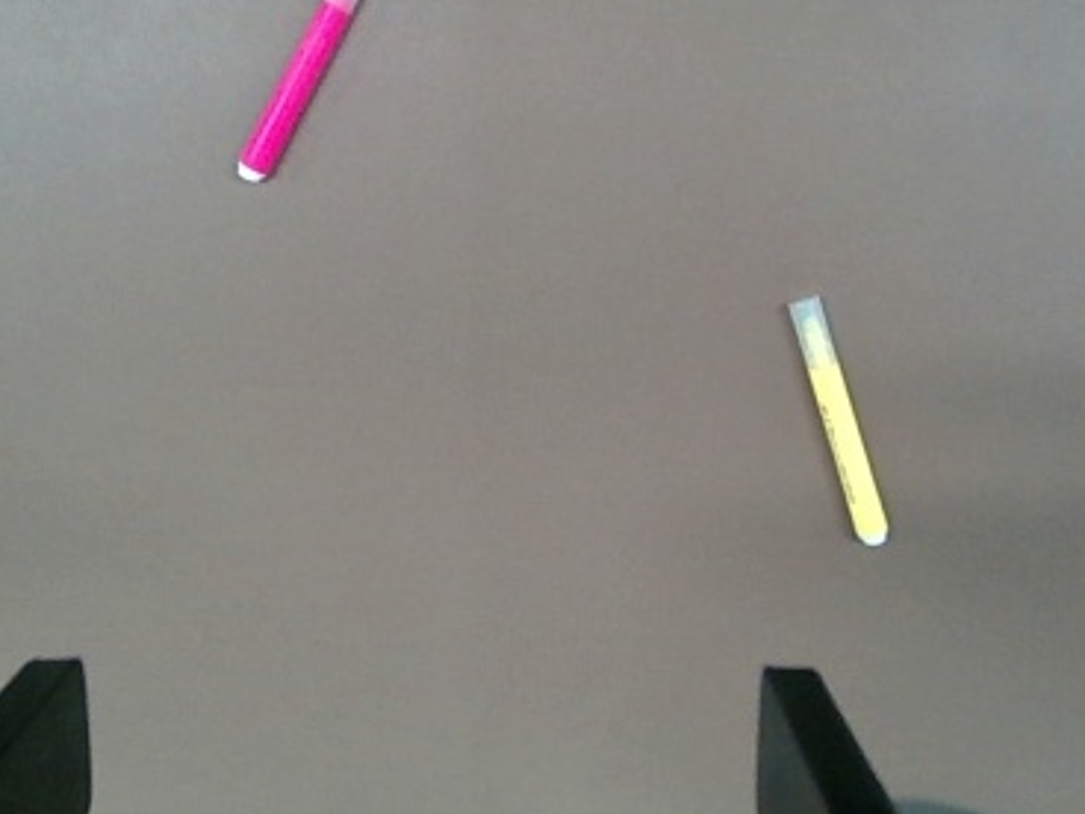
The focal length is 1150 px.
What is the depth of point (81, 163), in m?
0.592
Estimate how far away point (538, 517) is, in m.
0.601
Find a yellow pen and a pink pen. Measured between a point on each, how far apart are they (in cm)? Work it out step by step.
Yellow pen: at (809, 317), depth ≈ 57.3 cm
Pink pen: at (322, 36), depth ≈ 56.6 cm
Offset in the image plane ≈ 28.0 cm
Depth offset = 57.3 - 56.6 = 0.7 cm
Straight-line distance = √(offset in the image plane² + depth offset²) = √(28.0² + 0.7²) = 28.0 cm
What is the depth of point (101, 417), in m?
0.609
